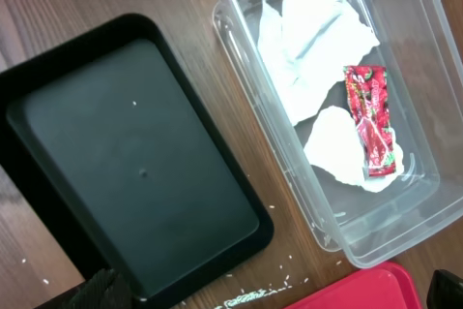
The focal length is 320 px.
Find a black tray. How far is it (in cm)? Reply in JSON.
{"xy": [90, 120], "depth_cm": 32.8}
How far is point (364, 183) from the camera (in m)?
0.382
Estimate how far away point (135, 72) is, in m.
0.335
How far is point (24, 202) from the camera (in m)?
0.322
